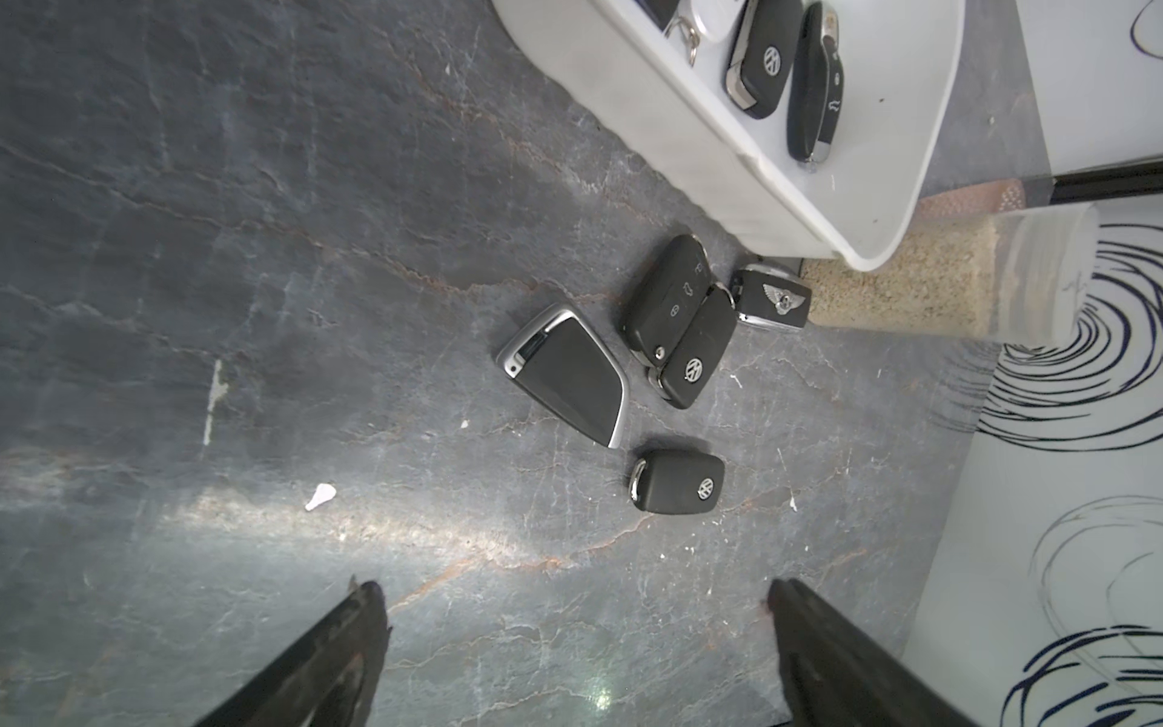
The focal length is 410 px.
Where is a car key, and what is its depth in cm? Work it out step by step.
Location: (559, 361)
Opposite edges: (550, 409), (606, 347)
Apparent span = √((606 − 550)² + (409 − 347)²) = 84 px
Real span ≈ 3.7 cm
Depth = focal length × real span / apparent span = 410 × 3.7 / 84 = 18.1 cm
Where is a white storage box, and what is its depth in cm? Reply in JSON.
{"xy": [842, 210], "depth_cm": 23.9}
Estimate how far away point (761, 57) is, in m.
0.206
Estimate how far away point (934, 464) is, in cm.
49.4
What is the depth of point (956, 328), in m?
0.224
